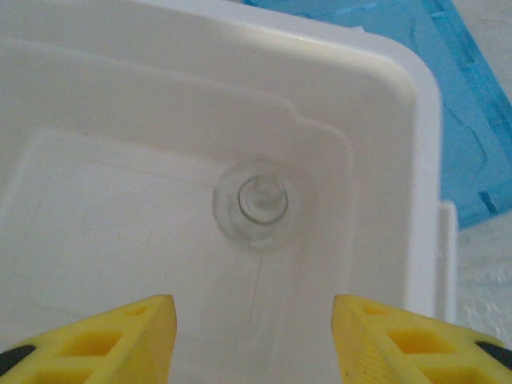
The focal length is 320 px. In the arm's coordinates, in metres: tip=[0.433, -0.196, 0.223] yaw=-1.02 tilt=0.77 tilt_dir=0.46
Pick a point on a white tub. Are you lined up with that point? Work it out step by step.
White tub: pixel (132, 100)
Going straight down, the gripper lands at: (232, 300)
Error right in the image ≈ -0.081 m
Error up in the image ≈ 0.146 m
Image right, in the arm's axes = (cos(yaw), sin(yaw)) = (cos(-1.02), sin(-1.02)) = (0.523, -0.852)
Image up, in the arm's axes = (-sin(yaw), cos(yaw)) = (0.852, 0.523)
Move = error right × image right + error up × image up = -0.081 × (0.523, -0.852) + 0.146 × (0.852, 0.523) = (0.082, 0.145) m
New position = tip + move = (0.433, -0.196) + (0.082, 0.145) = (0.515, -0.051) m
Length of the move = √(0.082² + 0.145²) = 0.167 m
Lined up (within 0.02 m)? 0.167 ≥ 0.02, so no
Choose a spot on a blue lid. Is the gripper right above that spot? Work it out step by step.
Blue lid: pixel (429, 27)
Going straight down, the gripper lands at: (232, 300)
Error right in the image ≈ 0.229 m
Error up in the image ≈ 0.306 m
Image right, in the arm's axes = (cos(yaw), sin(yaw)) = (cos(-1.02), sin(-1.02)) = (0.523, -0.852)
Image up, in the arm's axes = (-sin(yaw), cos(yaw)) = (0.852, 0.523)
Move = error right × image right + error up × image up = 0.229 × (0.523, -0.852) + 0.306 × (0.852, 0.523) = (0.380, -0.035) m
New position = tip + move = (0.433, -0.196) + (0.380, -0.035) = (0.813, -0.231) m
Length of the move = √(0.380² + (-0.035)²) = 0.382 m
Lined up (within 0.02 m)? 0.382 ≥ 0.02, so no
